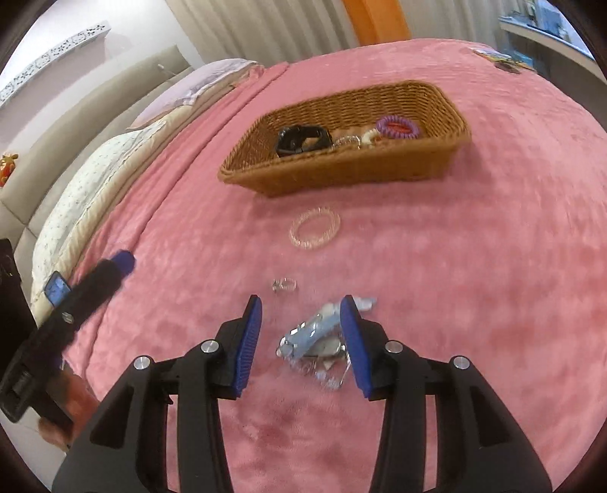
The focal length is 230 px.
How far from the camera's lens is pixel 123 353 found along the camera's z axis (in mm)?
236

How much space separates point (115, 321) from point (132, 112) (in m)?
1.330

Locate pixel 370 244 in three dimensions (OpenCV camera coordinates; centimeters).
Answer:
(6.0, -0.1, 20.0)

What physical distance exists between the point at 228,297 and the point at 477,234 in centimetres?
24.5

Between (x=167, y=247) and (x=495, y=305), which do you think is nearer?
(x=495, y=305)

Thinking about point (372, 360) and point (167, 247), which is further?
point (167, 247)

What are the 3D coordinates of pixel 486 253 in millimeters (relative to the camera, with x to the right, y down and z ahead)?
(151, 6, 148)

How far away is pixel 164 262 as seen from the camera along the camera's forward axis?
1.035 ft

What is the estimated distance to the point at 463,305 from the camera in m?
0.136

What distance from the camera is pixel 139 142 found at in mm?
600

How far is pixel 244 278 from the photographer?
23.4 cm

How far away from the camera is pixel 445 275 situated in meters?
0.156

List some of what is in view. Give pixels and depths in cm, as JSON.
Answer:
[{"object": "wicker basket", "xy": [341, 166], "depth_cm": 21.8}, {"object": "pink blanket", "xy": [473, 284], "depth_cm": 14.1}]

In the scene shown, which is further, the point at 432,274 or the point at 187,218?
the point at 187,218

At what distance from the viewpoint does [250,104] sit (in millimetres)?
704

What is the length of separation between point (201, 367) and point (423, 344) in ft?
0.455

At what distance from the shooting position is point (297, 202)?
272mm

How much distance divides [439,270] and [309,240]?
0.407 ft
